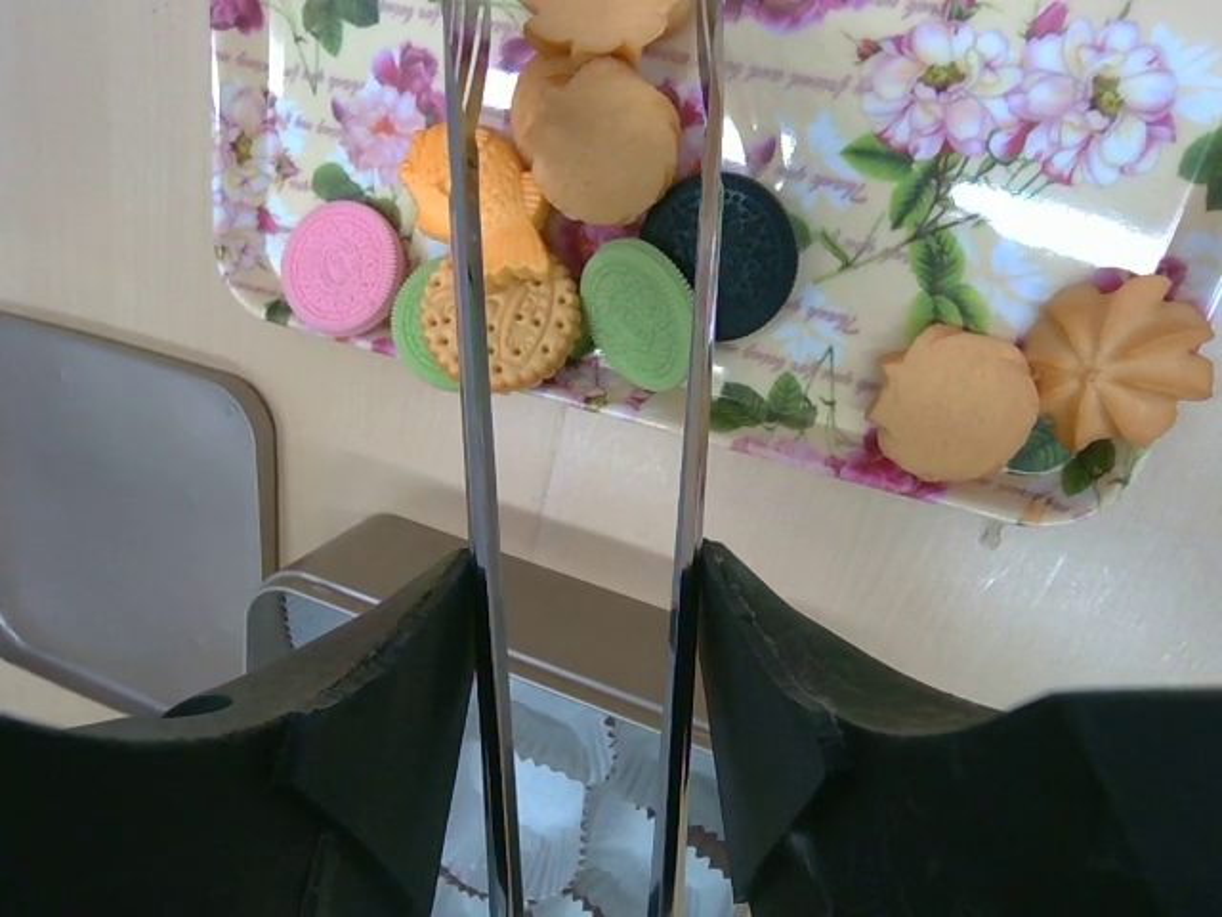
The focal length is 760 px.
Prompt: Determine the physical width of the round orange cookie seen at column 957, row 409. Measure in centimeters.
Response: 3.8 cm

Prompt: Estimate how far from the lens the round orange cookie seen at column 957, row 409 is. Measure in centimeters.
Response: 19.7 cm

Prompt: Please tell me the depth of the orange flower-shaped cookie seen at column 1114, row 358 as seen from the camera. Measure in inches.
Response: 7.1 in

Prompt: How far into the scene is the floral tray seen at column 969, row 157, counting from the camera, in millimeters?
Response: 193 mm

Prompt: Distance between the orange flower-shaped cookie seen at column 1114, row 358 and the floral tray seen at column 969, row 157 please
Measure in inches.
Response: 2.4 in

